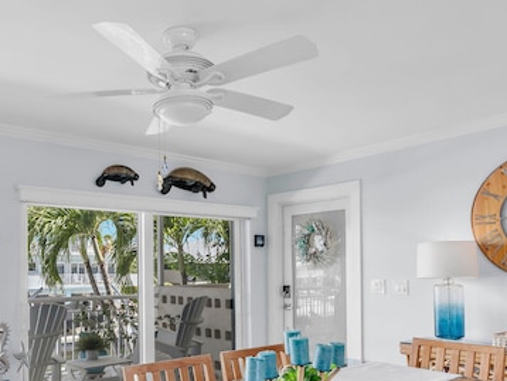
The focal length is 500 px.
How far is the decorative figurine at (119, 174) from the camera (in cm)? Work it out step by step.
Opposite edges: (95, 178), (139, 176)
True size ≈ 34.9 cm
Size in pixels = sqrt((139 - 95)^2 + (178 - 176)^2) = 44 px
Depth = focal length * true size / size in pixels = 500 * 34.9 / 44 = 396.6 cm
